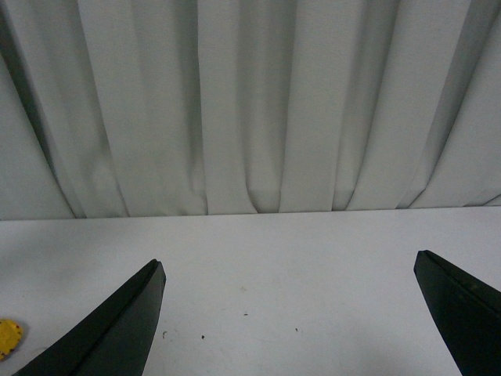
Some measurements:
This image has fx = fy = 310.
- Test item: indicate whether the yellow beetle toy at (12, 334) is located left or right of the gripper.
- Going by the photo, left.
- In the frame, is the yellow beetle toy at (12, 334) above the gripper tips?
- No.
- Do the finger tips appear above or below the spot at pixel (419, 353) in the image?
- In the image, the finger tips are above the spot at pixel (419, 353).
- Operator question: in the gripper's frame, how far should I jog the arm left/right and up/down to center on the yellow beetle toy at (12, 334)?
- You'd move 28 cm to the left and 25 cm down.
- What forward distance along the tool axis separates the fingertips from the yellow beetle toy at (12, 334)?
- Roughly 15 cm.
